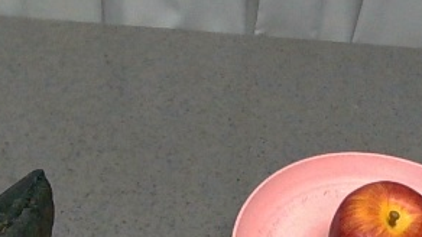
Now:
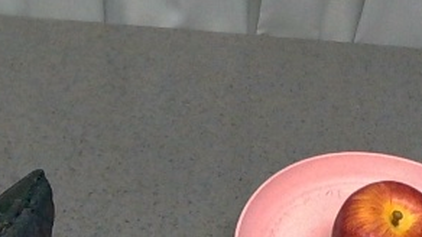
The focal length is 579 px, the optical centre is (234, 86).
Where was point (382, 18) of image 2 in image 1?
[380, 18]
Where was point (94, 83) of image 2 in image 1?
[92, 83]
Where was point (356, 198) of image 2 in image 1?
[353, 199]
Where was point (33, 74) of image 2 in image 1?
[32, 75]
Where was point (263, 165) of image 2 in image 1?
[261, 165]
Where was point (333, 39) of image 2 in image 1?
[331, 39]
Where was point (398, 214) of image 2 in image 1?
[395, 214]
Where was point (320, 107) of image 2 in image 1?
[318, 107]
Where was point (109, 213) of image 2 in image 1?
[106, 213]
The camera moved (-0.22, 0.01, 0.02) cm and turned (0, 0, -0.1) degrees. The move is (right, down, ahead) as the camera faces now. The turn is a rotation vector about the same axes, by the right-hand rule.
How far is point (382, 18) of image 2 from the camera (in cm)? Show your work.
Same point in image 1: (380, 18)
Lens distortion: small
Without the rotation = (380, 18) rotated by (0, 0, 0.1) degrees = (380, 18)
Parallax in x = 380 − 382 = -2 px, too small to triangulate
Depth by eye ≈ 72.4 cm
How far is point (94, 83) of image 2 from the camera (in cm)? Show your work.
Same point in image 1: (92, 83)
Lens distortion: small
Without the rotation = (92, 83) rotated by (0, 0, 0.1) degrees = (92, 83)
Parallax in x = 92 − 94 = -2 px, too small to triangulate
Depth by eye ≈ 63.8 cm
